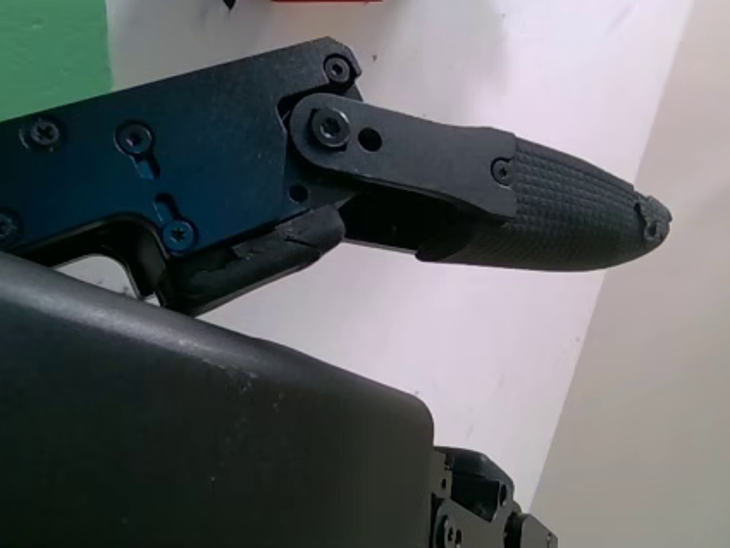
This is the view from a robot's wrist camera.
How far off is the spot at 620,350 from whoever took this picture?
A: 1.52 m
B: 0.88 m

B

Say which is more distant from the camera: the spot at 486,347 or the spot at 157,183.
A: the spot at 486,347
B: the spot at 157,183

A

Which is farther from the spot the photo was taken from, the spot at 484,398 or the spot at 429,56?
A: the spot at 429,56
B: the spot at 484,398

B

Say the depth of the spot at 661,507.
A: 1.24 m
B: 0.52 m
C: 0.80 m

C

What distance is the spot at 517,14 from the camera at?
A: 0.79 m
B: 0.40 m
C: 1.58 m

B

